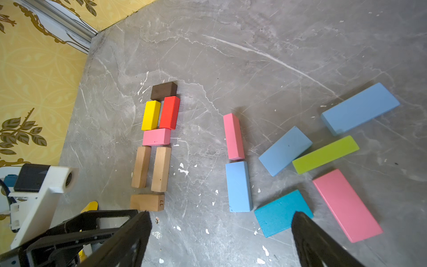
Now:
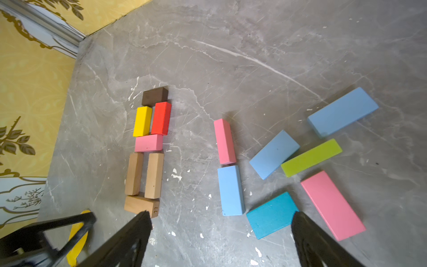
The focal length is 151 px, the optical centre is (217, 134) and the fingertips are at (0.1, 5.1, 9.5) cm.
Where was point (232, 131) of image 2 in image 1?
[241, 127]
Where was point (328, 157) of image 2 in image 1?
[343, 154]
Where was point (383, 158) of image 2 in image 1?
[403, 158]
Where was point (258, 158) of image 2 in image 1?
[268, 155]
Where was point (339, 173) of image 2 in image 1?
[354, 172]
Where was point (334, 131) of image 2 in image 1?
[350, 128]
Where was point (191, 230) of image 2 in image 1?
[196, 225]
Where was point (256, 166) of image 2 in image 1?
[265, 163]
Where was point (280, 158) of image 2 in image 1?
[292, 154]
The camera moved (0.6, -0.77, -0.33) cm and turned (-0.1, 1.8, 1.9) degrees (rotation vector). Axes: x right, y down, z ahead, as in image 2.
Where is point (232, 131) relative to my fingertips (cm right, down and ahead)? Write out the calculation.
Match in image 1: (241, 127)
Lens distortion: small
Without the rotation = (241, 127) rotated by (0.1, -1.8, -1.9) degrees = (236, 126)
Shift in y = 126 - 131 = -5 px, too small to triangulate
Depth ≈ 24.1 cm
Right of the camera = (x - centre x) * depth / focal length = (232 - 217) * 24.1 / 151 = 2.4 cm
Down from the camera = (y - centre y) * depth / focal length = (131 - 134) * 24.1 / 151 = -0.5 cm
Offset = (right, down, depth) - fingertips = (2.4, -0.5, 24.1) - (0.1, 5.1, 9.5) = (2.3, -5.6, 14.6) cm
Would the fingertips close on that exact spot? no
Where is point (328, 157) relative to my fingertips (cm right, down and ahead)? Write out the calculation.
Match in image 1: (343, 154)
Lens distortion: small
Without the rotation = (343, 154) rotated by (0.1, -1.8, -1.9) degrees = (336, 149)
Shift in x = 336 - 328 = 8 px, too small to triangulate
Depth ≈ 16.1 cm
Right of the camera ≈ 11.8 cm
Down from the camera ≈ 2.3 cm
Offset = (right, down, depth) - fingertips = (11.8, 2.3, 16.1) - (0.1, 5.1, 9.5) = (11.7, -2.8, 6.6) cm
Would the fingertips close on that exact spot? no
